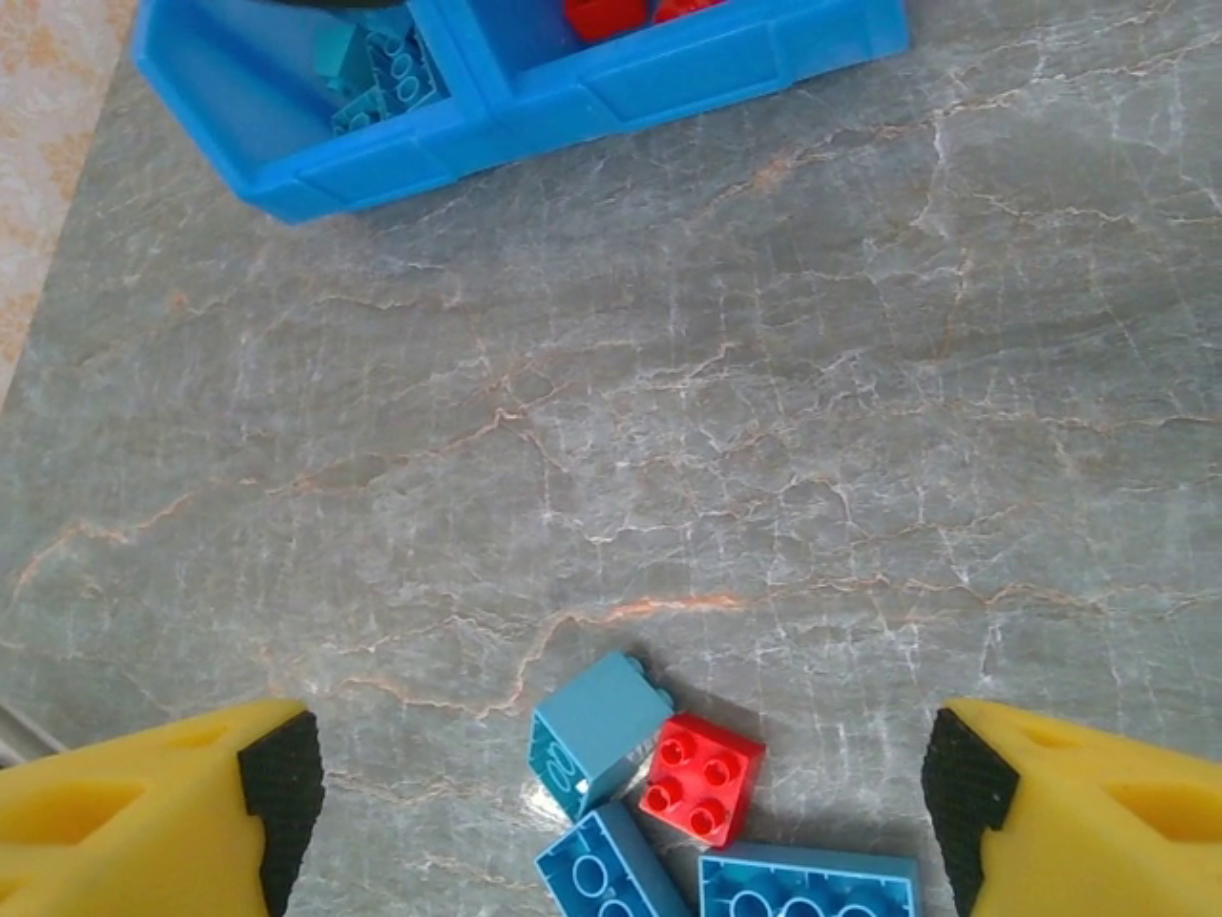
estimated width of the red lego seen at 701,772 (centimetres): 3.4
the blue bin seen at 531,90 depth (from camera) (centimetres): 28.7
